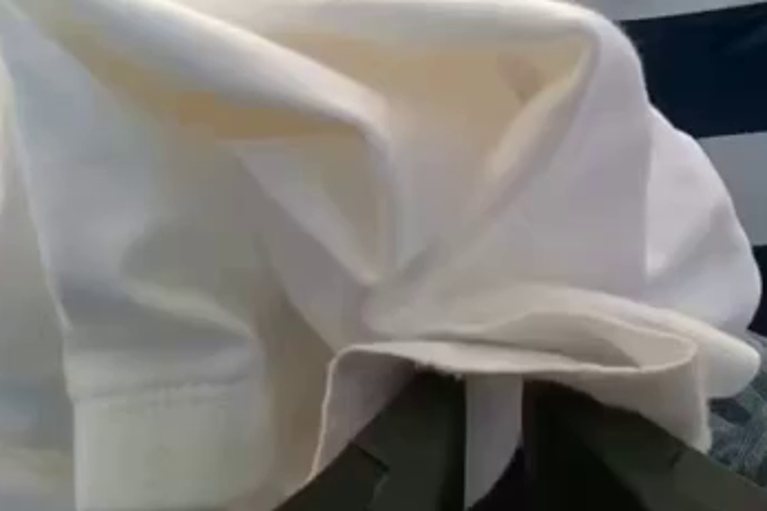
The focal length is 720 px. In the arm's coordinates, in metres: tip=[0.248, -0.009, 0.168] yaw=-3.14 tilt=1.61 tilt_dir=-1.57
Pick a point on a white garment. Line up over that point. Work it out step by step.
White garment: pixel (319, 169)
Where the gripper would land: (497, 397)
Error right in the image ≈ -0.022 m
Error up in the image ≈ 0.006 m
Image right, in the arm's axes = (cos(yaw), sin(yaw)) = (cos(-3.14), sin(-3.14)) = (-1.000, -0.002)
Image up, in the arm's axes = (-sin(yaw), cos(yaw)) = (0.002, -1.000)
Move = error right × image right + error up × image up = -0.022 × (-1.000, -0.002) + 0.006 × (0.002, -1.000) = (0.022, -0.006) m
New position = tip + move = (0.248, -0.009) + (0.022, -0.006) = (0.270, -0.015) m
Length of the move = √(0.022² + (-0.006)²) = 0.023 m
Lined up to begin with (within 0.02 m)? 0.023 ≥ 0.02, so no
